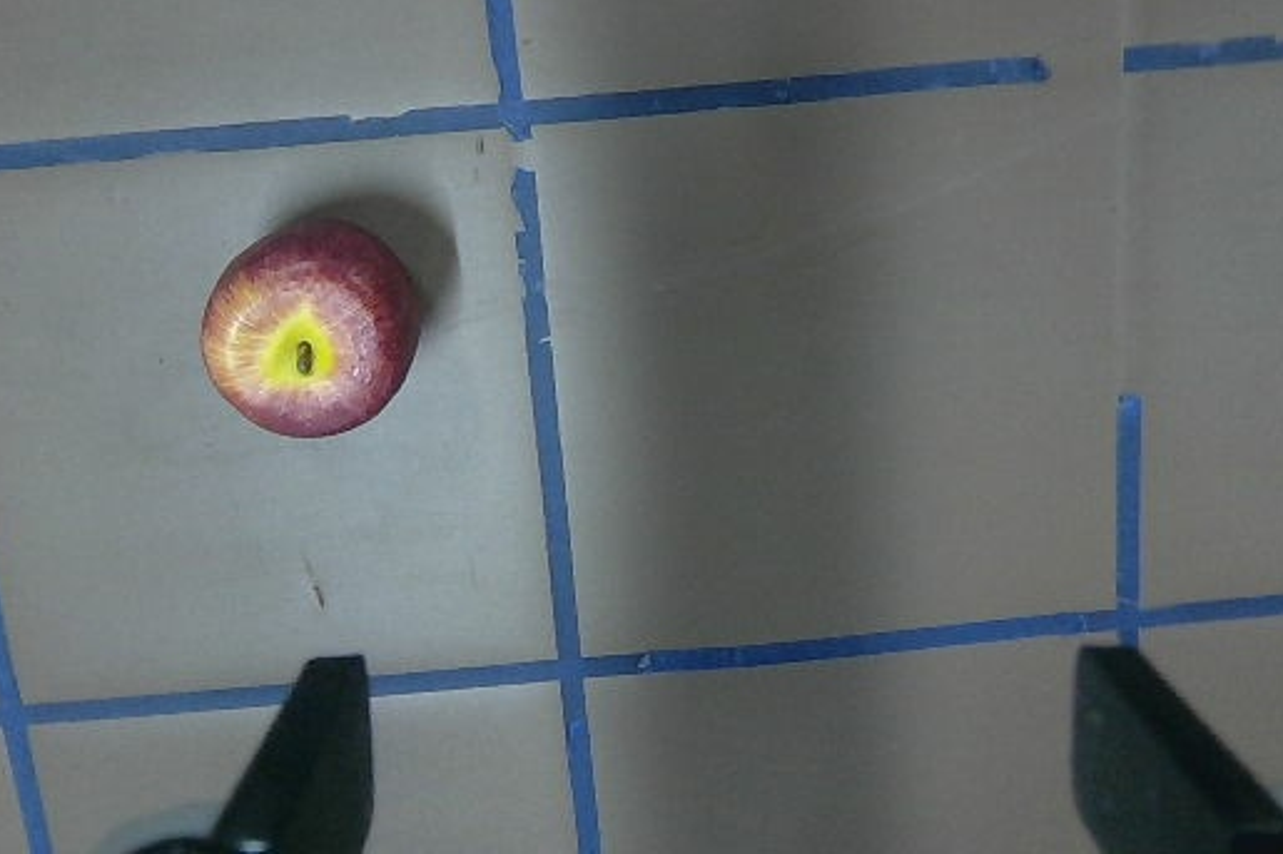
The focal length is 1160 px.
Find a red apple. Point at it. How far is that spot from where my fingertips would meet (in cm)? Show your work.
Where the fingertips would meet: pixel (714, 675), depth ≈ 16.0 cm
Red apple: pixel (310, 319), depth ≈ 39.4 cm
Ahead = object depth − fingertip depth = 39.4 − 16.0 = 23.4 cm
Right of the fingertips ≈ -12.0 cm
Down from the fingertips ≈ -3.7 cm
Distance = √(ahead² + right² + down²) = √(23.4² + (-12.0)² + (-3.7)²) = 26.6 cm
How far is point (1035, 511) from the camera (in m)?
0.484
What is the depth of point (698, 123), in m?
0.446
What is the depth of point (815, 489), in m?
0.480
